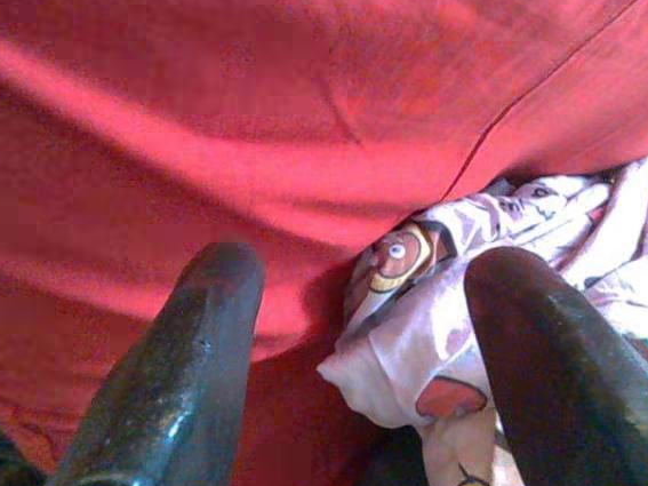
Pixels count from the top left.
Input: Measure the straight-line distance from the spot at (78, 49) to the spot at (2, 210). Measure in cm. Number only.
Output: 7
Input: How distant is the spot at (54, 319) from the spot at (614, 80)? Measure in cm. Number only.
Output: 32
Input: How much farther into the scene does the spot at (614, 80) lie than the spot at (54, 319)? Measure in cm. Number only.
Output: 5
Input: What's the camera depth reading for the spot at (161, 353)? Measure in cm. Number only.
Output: 6
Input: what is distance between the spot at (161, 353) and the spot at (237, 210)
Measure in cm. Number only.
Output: 13
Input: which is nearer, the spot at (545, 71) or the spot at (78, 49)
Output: spot at (78, 49)
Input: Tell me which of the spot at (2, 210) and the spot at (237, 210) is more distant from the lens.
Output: spot at (237, 210)
